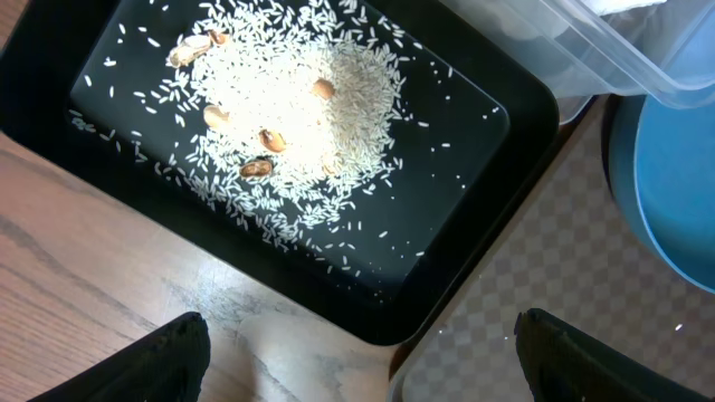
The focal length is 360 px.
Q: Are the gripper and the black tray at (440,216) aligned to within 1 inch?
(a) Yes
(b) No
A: (b)
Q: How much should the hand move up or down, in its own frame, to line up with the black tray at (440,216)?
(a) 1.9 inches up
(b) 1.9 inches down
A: (b)
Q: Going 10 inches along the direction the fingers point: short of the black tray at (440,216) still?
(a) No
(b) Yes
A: (a)
